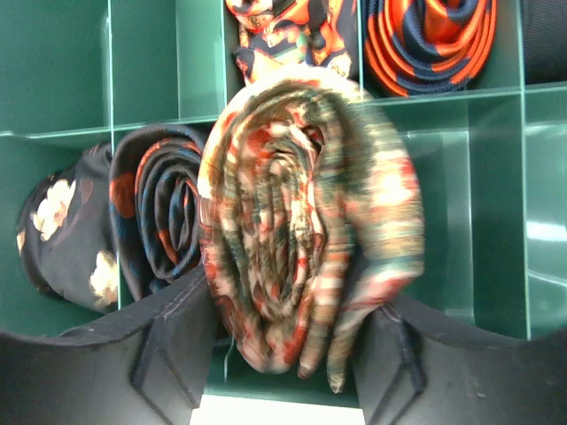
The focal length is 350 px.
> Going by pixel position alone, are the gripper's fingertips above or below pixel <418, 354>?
Above.
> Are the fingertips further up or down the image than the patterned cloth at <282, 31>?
Down.
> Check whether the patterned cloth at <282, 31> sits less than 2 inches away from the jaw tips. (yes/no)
No.
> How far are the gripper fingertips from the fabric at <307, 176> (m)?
0.054
